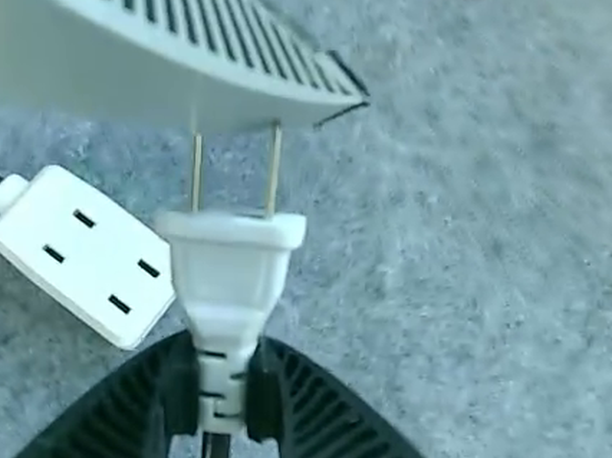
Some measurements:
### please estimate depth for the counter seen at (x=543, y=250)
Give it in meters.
0.205

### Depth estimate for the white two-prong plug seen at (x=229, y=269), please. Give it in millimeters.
112

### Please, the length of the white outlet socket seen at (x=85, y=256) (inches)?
2.3

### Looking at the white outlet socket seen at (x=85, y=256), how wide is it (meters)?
0.029

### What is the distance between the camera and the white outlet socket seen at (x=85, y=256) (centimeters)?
17.0

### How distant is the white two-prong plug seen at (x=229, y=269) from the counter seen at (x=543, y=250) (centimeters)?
13.2

